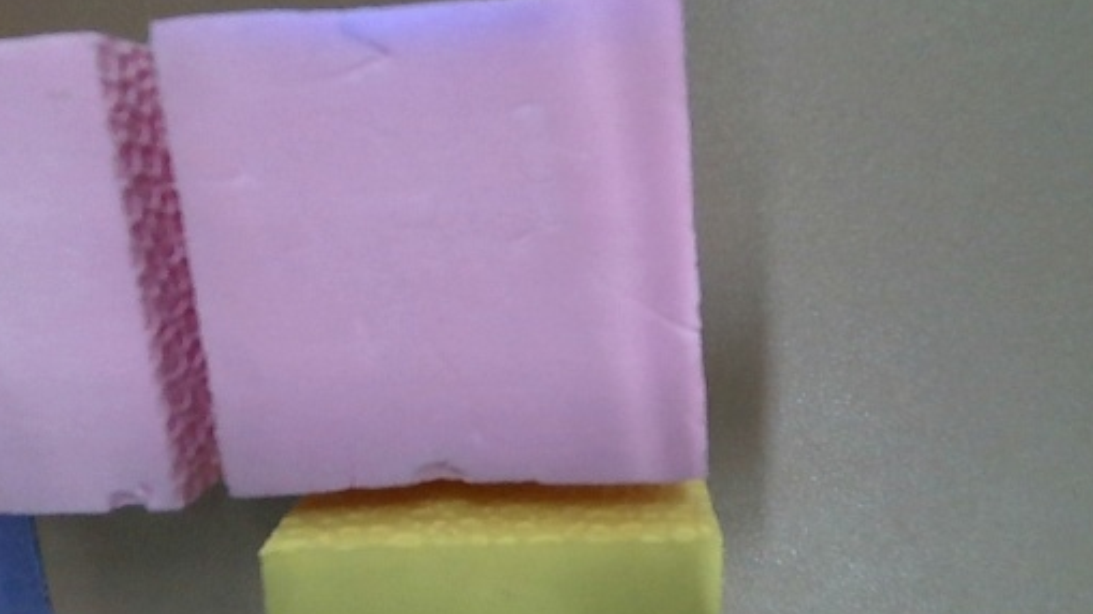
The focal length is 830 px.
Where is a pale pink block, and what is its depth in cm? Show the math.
Position in the image: (436, 196)
Edge pixels: (192, 269), (692, 226)
Span in pixels = √((692 − 192)² + (269 − 226)²) = 502 px
True span ≈ 6.0 cm
Distance = focal length × true span / span in pixels = 830 × 6.0 / 502 = 9.9 cm
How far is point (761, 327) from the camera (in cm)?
15.9
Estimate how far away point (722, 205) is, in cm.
15.4
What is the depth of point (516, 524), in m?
0.102
